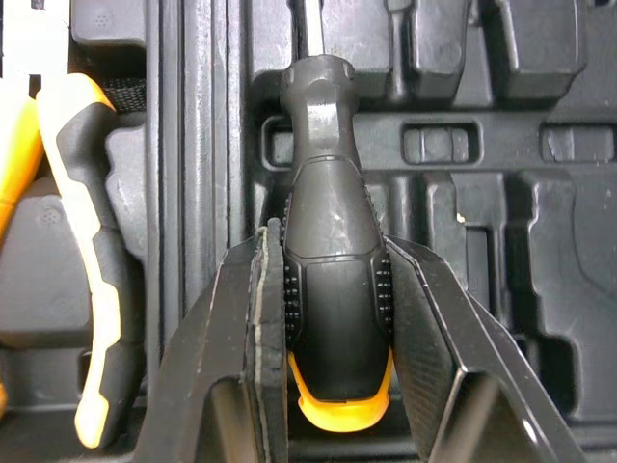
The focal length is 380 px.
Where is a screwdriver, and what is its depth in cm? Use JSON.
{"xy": [333, 289], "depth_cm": 7.7}
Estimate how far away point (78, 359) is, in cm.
11.7
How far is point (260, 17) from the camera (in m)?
0.11
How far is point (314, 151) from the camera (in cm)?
8.7
